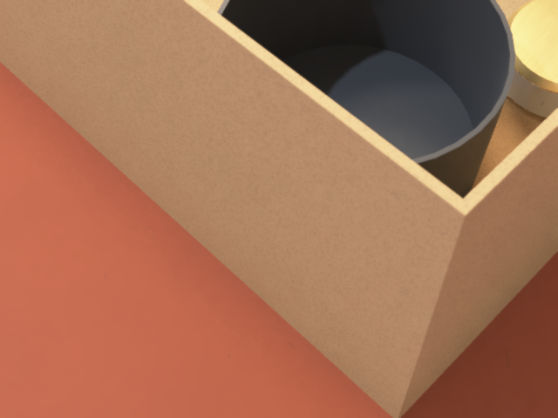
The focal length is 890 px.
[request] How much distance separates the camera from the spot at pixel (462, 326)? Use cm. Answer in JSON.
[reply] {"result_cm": 44.5}
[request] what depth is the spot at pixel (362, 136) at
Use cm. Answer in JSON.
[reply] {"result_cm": 31.4}
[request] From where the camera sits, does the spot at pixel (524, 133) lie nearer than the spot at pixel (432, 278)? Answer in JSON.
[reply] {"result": false}
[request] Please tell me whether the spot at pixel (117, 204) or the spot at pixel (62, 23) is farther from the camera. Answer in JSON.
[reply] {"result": "spot at pixel (117, 204)"}
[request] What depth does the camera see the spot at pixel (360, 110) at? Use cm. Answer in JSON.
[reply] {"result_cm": 58.6}
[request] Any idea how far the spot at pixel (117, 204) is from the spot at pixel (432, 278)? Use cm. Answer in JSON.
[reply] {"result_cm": 27.0}
